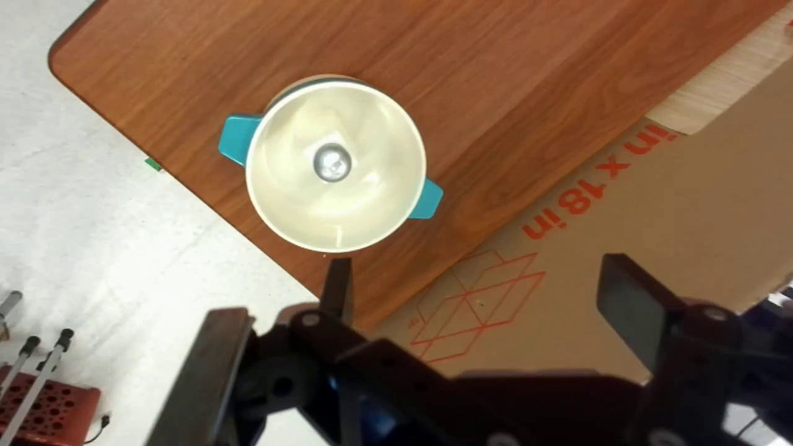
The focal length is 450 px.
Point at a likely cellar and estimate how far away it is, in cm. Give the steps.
Position in the image: (333, 161)
Opposite edges: (321, 148), (342, 179)
Size in the image = √((342 - 321)² + (179 - 148)²) = 37 px
True size ≈ 2.3 cm
Distance = focal length × true size / size in the image = 450 × 2.3 / 37 = 28.0 cm
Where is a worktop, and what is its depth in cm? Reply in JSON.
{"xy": [557, 62], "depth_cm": 38.2}
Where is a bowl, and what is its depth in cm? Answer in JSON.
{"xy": [290, 211], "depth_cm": 36.2}
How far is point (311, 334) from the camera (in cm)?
10.7
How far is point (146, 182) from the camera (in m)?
1.049
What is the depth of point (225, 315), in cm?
11.0
